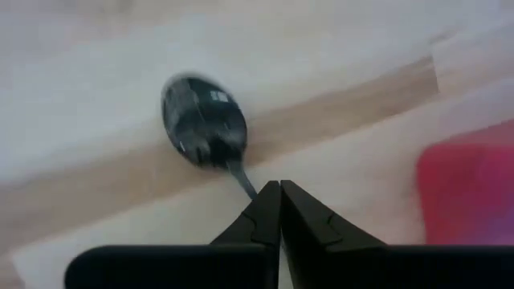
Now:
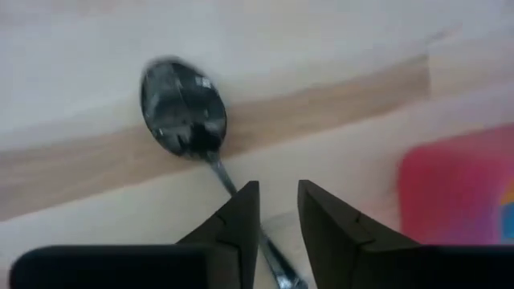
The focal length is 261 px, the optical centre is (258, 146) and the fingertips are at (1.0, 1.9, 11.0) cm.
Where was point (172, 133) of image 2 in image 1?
[192, 146]
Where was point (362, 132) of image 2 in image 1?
[378, 133]
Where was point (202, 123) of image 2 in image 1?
[222, 135]
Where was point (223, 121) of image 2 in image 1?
[243, 132]
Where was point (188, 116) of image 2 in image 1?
[207, 130]
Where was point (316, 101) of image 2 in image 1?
[331, 106]
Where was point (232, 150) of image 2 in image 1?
[255, 159]
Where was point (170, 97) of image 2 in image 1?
[188, 113]
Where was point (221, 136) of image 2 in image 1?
[241, 146]
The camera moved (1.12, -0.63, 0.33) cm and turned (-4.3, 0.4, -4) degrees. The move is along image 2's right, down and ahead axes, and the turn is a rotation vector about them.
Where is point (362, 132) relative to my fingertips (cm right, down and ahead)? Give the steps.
Same point in image 1: (378, 133)
Lens distortion: small
Without the rotation = (378, 133) rotated by (4.3, -0.4, 4) degrees = (378, 122)
Disparity in x = 378 - 362 = 16 px
Pixels from centre = 378 - 258 = 120 px
Depth = (focal length · move right - pixels from centre · move ahead) / disparity = (261 · 1.12 - 120 · 0.33) / 16 = (292.32 - 39.6) / 16 = 252.72 / 16 = 15.8 cm
Right of the camera = (x - centre x) · depth / focal length = (362 - 258) · 15.8 / 261 = 6.3 cm
Down from the camera = (y - centre y) · depth / focal length = (132 - 146) · 15.8 / 261 = -0.8 cm
Offset = (right, down, depth) - fingertips = (6.3, -0.8, 15.8) - (1.0, 1.9, 11.0) = (5.3, -2.7, 4.8) cm
Would the fingertips close on that exact spot? no
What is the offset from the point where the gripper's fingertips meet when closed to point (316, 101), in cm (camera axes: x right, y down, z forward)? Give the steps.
Same point in image 1: (331, 106)
Lens distortion: small, but the shift is too small to rely on once the turn is undone
Depth ≈ 15.4 cm
Right of the camera = (x - centre x) · depth / focal length = (316 - 258) · 15.4 / 261 = 3.4 cm
Down from the camera = (y - centre y) · depth / focal length = (101 - 146) · 15.4 / 261 = -2.7 cm
Offset = (right, down, depth) - fingertips = (3.4, -2.7, 15.4) - (1.0, 1.9, 11.0) = (2.4, -4.6, 4.4) cm
Would the fingertips close on that exact spot? no
